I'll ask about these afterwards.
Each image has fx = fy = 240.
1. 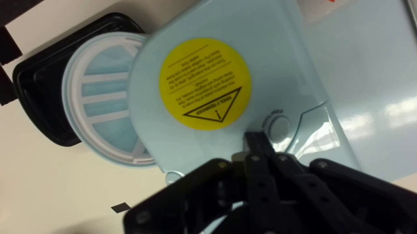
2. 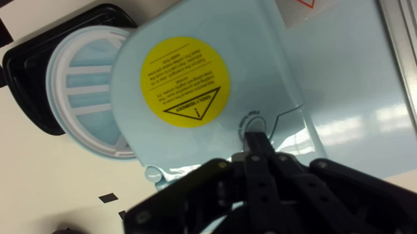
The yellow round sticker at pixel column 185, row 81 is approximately 65 millimetres in width.
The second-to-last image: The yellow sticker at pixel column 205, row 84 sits 166 millimetres from the camera.
